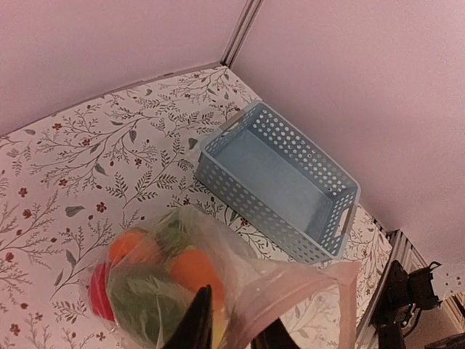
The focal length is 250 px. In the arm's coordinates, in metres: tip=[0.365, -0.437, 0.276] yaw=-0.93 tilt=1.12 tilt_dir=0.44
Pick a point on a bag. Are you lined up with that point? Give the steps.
Bag: at (125, 292)
Spot straight below the gripper: (156, 314)
Error right in the image ≈ -0.046 m
Error up in the image ≈ 0.018 m
Image right, in the arm's axes = (cos(yaw), sin(yaw)) = (cos(-0.93), sin(-0.93)) = (0.598, -0.802)
Image up, in the arm's axes = (-sin(yaw), cos(yaw)) = (0.802, 0.598)
Move = error right × image right + error up × image up = -0.046 × (0.598, -0.802) + 0.018 × (0.802, 0.598) = (-0.013, 0.048) m
Target = tip + move = (0.365, -0.437) + (-0.013, 0.048) = (0.352, -0.389) m
Length of the move = √((-0.013)² + 0.048²) = 0.050 m
Lined up (within 0.02 m)? 0.050 ≥ 0.02, so no
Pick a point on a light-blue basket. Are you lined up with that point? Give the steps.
Light-blue basket: at (259, 163)
Spot straight below the gripper: (156, 314)
Error right in the image ≈ 0.171 m
Error up in the image ≈ 0.306 m
Image right, in the arm's axes = (cos(yaw), sin(yaw)) = (cos(-0.93), sin(-0.93)) = (0.598, -0.802)
Image up, in the arm's axes = (-sin(yaw), cos(yaw)) = (0.802, 0.598)
Move = error right × image right + error up × image up = 0.171 × (0.598, -0.802) + 0.306 × (0.802, 0.598) = (0.348, 0.046) m
Target = tip + move = (0.365, -0.437) + (0.348, 0.046) = (0.713, -0.391) m
Length of the move = √(0.348² + 0.046²) = 0.351 m
Lined up (within 0.02 m)? 0.351 ≥ 0.02, so no
